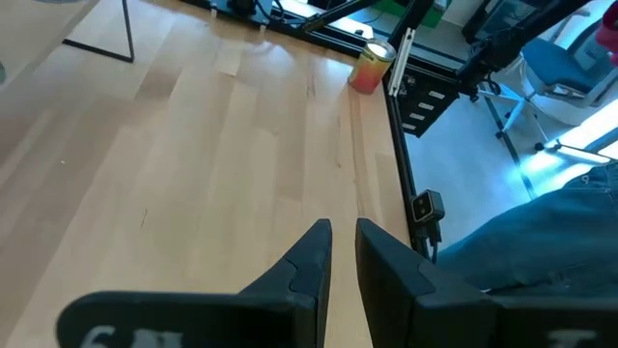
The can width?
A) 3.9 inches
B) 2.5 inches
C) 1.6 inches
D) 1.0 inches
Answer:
B) 2.5 inches
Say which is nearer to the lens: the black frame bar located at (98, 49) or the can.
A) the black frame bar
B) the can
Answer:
A) the black frame bar
